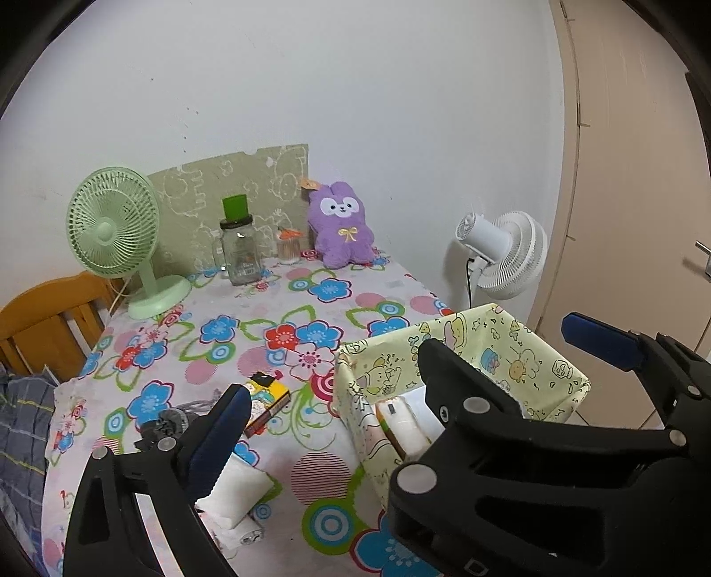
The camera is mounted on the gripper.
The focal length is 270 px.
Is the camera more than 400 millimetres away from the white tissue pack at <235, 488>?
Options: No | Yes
No
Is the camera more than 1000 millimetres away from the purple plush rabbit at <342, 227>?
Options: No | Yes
No
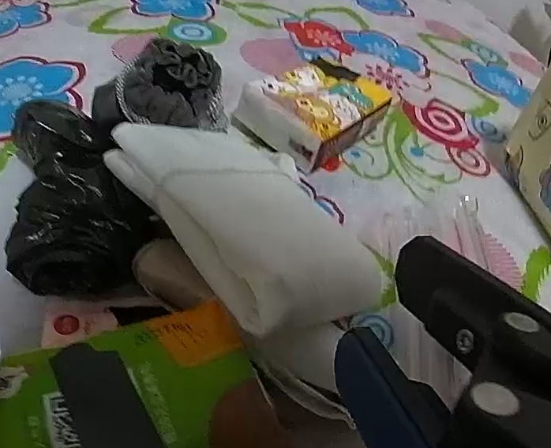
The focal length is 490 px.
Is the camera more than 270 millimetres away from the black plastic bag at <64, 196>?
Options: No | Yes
No
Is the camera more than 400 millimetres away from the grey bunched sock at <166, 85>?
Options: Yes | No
No
